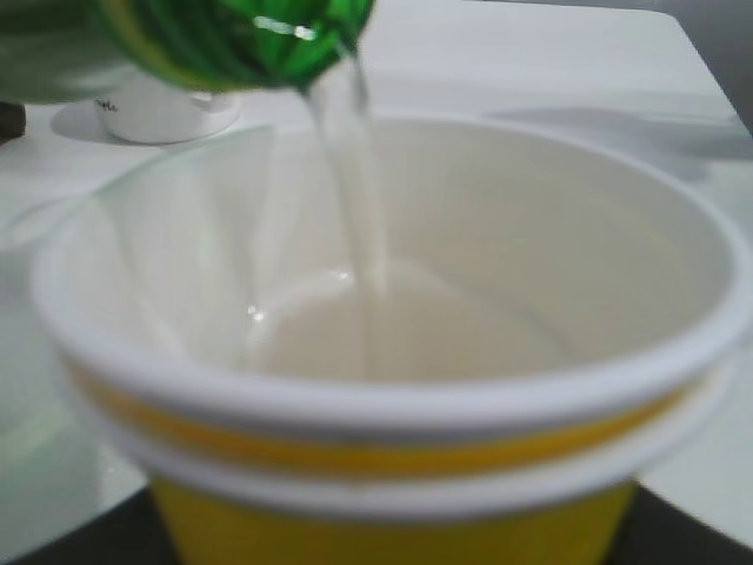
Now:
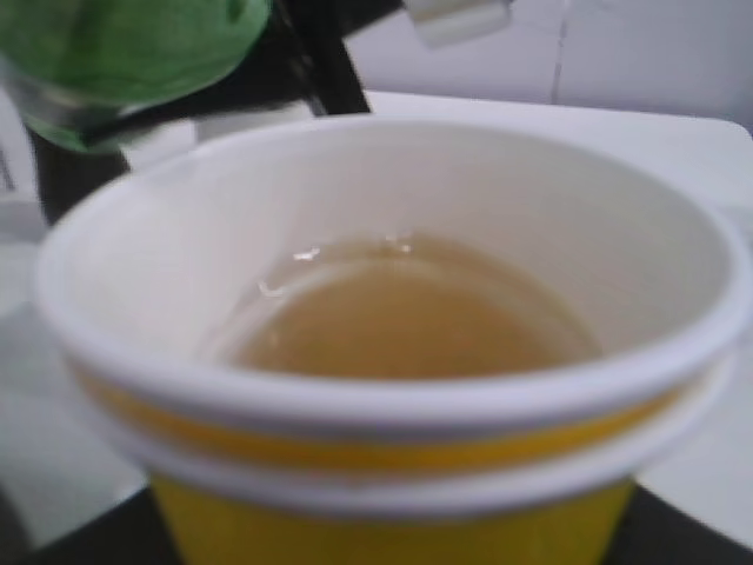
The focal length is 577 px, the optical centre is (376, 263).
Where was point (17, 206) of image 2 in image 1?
out of view
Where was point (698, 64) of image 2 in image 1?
out of view
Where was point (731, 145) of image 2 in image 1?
[662, 33]
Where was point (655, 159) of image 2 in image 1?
[588, 49]
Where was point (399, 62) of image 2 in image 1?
out of view
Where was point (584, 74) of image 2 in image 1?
out of view
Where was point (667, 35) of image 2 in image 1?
out of view
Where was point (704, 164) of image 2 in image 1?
[636, 51]
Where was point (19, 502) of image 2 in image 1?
out of view
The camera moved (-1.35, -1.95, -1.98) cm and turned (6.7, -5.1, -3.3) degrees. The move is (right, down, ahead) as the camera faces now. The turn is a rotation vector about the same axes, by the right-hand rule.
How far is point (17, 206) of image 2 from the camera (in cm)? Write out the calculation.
Match in image 1: out of view, so can't triangulate
Depth ~ 42.1 cm
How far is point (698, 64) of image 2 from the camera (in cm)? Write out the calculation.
Match in image 1: out of view, so can't triangulate
Depth ~ 64.4 cm
